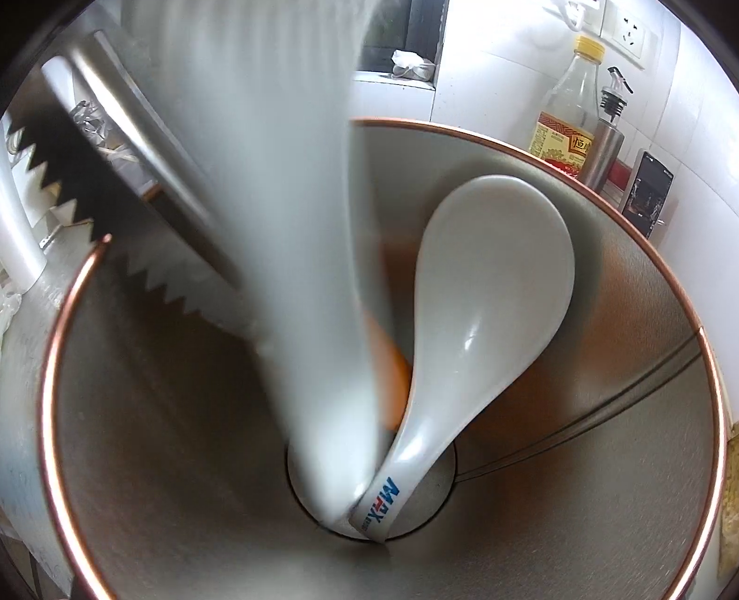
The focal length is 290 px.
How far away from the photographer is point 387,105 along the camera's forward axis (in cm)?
30.4

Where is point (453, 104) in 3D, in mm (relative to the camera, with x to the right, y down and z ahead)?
(103, -249, 290)

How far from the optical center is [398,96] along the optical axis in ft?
0.960

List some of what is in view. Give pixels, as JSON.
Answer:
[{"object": "steel utensil holder", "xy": [620, 456]}, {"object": "white soup spoon", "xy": [487, 296]}]

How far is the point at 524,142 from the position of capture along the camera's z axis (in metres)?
0.304

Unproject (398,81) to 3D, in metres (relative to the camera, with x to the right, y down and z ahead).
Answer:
(0.035, -0.285, 0.291)

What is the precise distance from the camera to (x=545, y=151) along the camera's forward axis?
0.223 meters

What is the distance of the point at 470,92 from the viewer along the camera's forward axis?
27.3 cm

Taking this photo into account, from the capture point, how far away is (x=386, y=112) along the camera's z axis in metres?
0.311

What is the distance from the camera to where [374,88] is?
0.944 feet

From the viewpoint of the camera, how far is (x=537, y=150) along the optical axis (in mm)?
231
